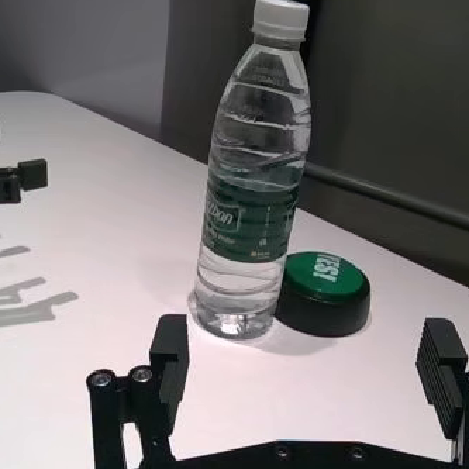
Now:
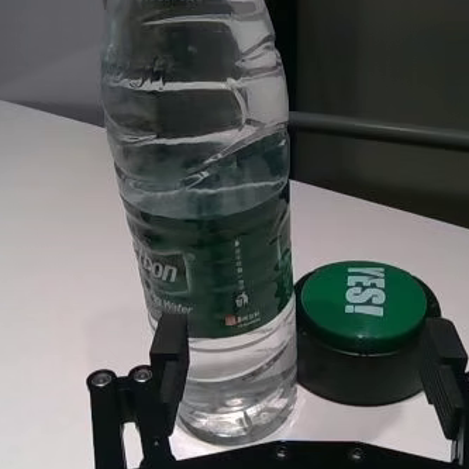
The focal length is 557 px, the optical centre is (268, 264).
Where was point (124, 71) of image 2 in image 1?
[234, 110]
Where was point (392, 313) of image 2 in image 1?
[341, 281]
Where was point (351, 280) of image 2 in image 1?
[319, 260]
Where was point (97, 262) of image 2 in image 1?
[143, 225]
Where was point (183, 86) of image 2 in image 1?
[263, 124]
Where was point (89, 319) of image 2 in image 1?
[138, 257]
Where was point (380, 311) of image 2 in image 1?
[334, 279]
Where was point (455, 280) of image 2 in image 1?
[385, 283]
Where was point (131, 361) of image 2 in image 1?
[167, 286]
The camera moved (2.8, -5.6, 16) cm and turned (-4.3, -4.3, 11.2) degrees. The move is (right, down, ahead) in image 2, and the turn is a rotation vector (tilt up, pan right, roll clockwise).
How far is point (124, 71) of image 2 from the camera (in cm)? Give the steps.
Match in image 1: (234, 110)
Lens distortion: small
Without the rotation = (234, 110) rotated by (4.3, 4.3, -11.2) degrees = (241, 71)
Disparity in x = 241 - 124 = 117 px
Pixels from centre = 241 - 268 = -27 px
Depth = (focal length * move right - pixels from centre * move ahead) / disparity = (557 * 2.8 - (-27) * 16) / 117 = (1559.6 - (-432)) / 117 = 1991.6 / 117 = 17.0 cm
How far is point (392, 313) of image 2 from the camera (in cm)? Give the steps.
Match in image 1: (341, 281)
Lens distortion: small
Without the rotation = (341, 281) rotated by (4.3, 4.3, -11.2) degrees = (382, 221)
Disparity in y = 221 - 313 = -92 px
Pixels from centre = 221 - 264 = -43 px
Depth = (focal length * move down - pixels from centre * move ahead) / disparity = (557 * (-5.6) - (-43) * 16) / (-92) = (-3119.2 - (-688)) / (-92) = -2431.2 / (-92) = 26.4 cm
